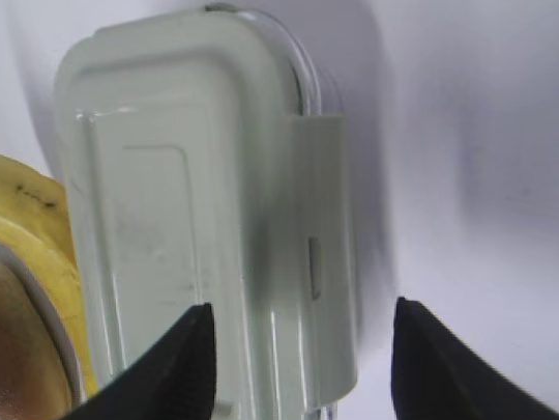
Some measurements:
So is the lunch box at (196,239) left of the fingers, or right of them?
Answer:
Left.
